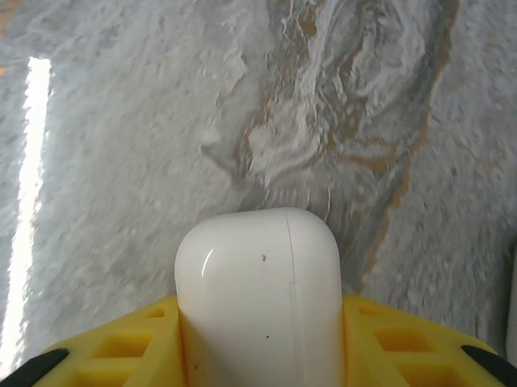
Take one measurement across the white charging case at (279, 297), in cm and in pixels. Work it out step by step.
Real span ≈ 4.3 cm
Opposite edges: (178, 301), (341, 296)
Span in pixels = sqrt((341 - 178)^2 + (301 - 296)^2) = 163 px
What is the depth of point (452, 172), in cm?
10.9
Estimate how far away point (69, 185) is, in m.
0.093
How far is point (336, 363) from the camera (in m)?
0.080
